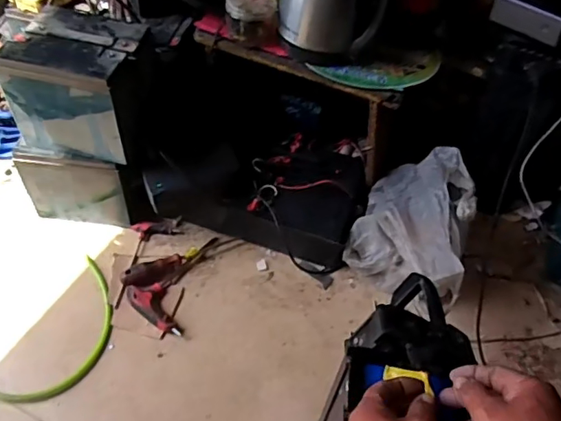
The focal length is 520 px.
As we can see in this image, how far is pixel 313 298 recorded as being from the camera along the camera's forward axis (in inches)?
36.89

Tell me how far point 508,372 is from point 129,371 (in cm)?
58.4

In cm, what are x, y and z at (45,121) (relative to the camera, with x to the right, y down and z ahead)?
(-37.4, -14.2, 84.5)

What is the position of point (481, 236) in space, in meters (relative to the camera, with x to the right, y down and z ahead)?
(0.403, 0.052, 1.040)

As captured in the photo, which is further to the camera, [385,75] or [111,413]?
[385,75]

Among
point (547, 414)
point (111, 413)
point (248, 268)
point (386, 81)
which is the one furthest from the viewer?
point (248, 268)

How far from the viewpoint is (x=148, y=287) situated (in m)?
0.90

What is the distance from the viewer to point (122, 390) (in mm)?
810

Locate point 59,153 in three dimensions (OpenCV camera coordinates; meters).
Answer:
(-0.372, -0.095, 0.893)

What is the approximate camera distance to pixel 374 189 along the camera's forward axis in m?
0.99

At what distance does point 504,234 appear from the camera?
1.10 meters

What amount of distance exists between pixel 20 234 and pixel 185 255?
34.7 cm

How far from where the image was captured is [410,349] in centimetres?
54.8

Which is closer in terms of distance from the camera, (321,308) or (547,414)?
(547,414)

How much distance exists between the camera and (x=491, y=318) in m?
0.93

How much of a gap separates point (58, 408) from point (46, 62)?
1.671ft

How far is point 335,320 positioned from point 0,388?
1.750 ft

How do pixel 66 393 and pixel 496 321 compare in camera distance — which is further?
pixel 496 321

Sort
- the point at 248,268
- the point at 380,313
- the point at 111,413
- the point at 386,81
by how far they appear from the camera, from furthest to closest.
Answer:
the point at 248,268 > the point at 386,81 > the point at 111,413 > the point at 380,313

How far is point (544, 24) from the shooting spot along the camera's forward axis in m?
0.80

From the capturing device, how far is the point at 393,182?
3.219 ft

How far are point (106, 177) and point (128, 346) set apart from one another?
0.29 meters

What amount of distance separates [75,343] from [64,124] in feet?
1.14
